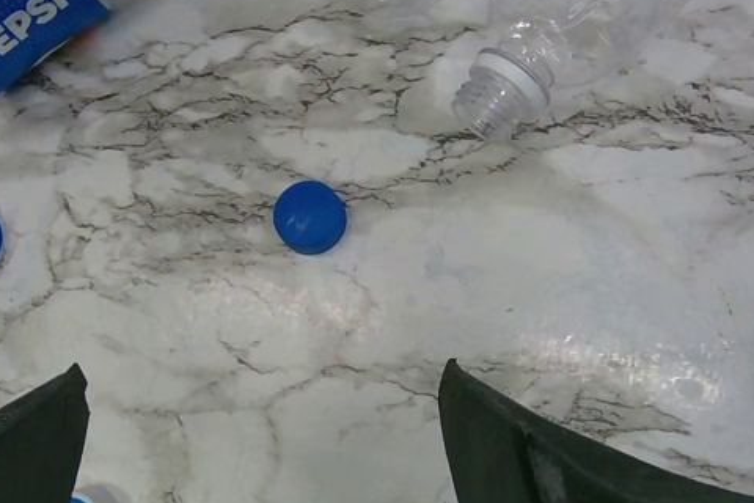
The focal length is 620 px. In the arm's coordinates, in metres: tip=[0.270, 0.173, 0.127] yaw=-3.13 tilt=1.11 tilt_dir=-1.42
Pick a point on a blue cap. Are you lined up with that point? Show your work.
Blue cap: pixel (310, 216)
Spot straight below the gripper: (347, 409)
Error right in the image ≈ -0.010 m
Error up in the image ≈ 0.078 m
Image right, in the arm's axes = (cos(yaw), sin(yaw)) = (cos(-3.13), sin(-3.13)) = (-1.000, -0.012)
Image up, in the arm's axes = (-sin(yaw), cos(yaw)) = (0.012, -1.000)
Move = error right × image right + error up × image up = -0.010 × (-1.000, -0.012) + 0.078 × (0.012, -1.000) = (0.011, -0.078) m
New position = tip + move = (0.270, 0.173) + (0.011, -0.078) = (0.281, 0.095) m
Distance to move = √(0.011² + (-0.078)²) = 0.079 m
Lined up (within 0.02 m)? 0.079 ≥ 0.02, so no
